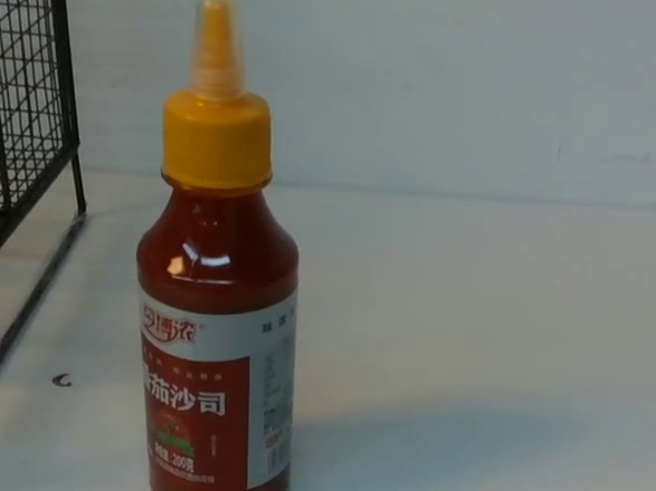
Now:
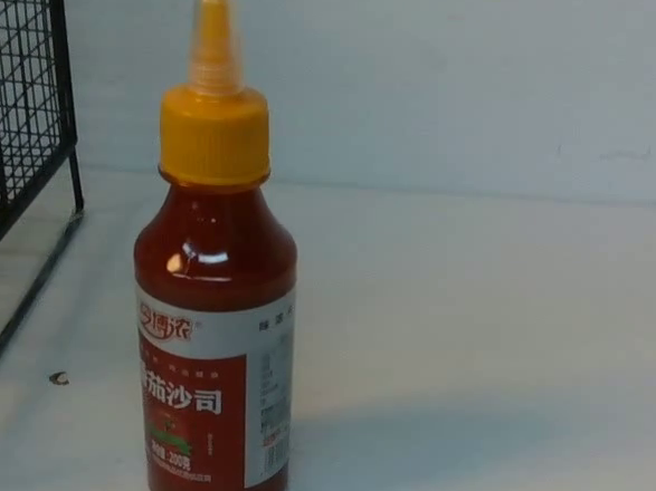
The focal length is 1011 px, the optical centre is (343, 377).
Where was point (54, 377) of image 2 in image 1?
[57, 379]
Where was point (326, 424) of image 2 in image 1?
[327, 426]
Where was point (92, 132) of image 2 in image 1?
[94, 135]
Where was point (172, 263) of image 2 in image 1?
[175, 266]
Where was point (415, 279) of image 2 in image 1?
[416, 282]
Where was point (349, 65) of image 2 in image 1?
[350, 69]
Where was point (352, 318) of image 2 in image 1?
[353, 320]
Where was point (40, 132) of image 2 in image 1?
[43, 135]
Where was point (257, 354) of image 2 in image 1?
[260, 356]
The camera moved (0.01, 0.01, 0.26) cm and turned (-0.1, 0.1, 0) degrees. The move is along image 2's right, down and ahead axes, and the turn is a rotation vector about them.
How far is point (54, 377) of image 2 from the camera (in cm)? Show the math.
Match in image 1: (57, 379)
Lens distortion: small
Without the rotation = (57, 379) rotated by (0.1, -0.1, 0) degrees = (55, 377)
Parallax in x = 55 - 54 = 1 px, too small to triangulate
Estimated depth ≈ 42.4 cm
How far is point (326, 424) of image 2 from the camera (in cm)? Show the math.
Match in image 1: (327, 426)
Lens distortion: small
Without the rotation = (327, 426) rotated by (0.1, -0.1, 0) degrees = (325, 424)
Parallax in x = 325 - 326 = -1 px, too small to triangulate
Estimated depth ≈ 40.5 cm
